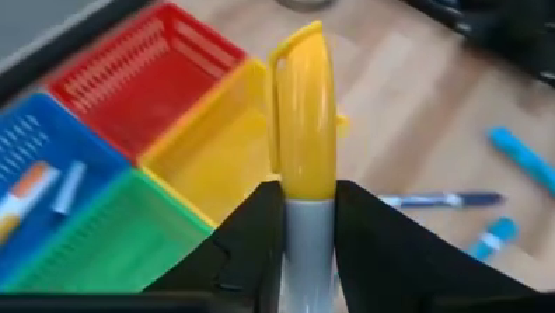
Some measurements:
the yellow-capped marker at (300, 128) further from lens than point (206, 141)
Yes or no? No
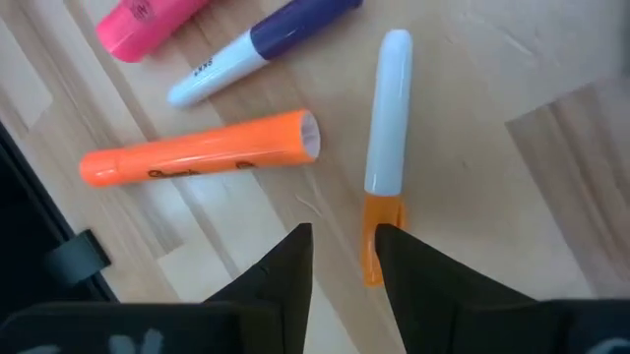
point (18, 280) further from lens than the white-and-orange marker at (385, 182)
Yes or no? Yes
